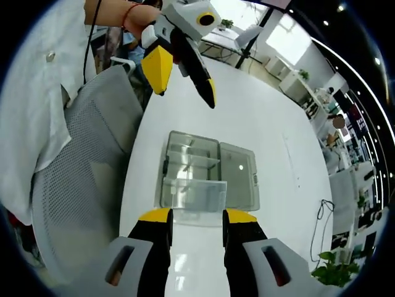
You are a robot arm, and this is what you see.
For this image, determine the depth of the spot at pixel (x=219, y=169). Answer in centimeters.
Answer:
about 27 cm
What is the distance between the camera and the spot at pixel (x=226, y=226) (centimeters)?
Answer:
about 8 cm
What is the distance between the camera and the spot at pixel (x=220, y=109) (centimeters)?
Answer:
about 43 cm
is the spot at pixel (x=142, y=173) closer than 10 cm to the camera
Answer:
no
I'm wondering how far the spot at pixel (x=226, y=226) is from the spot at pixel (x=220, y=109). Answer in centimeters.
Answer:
about 40 cm
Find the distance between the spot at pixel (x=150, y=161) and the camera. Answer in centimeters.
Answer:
about 28 cm
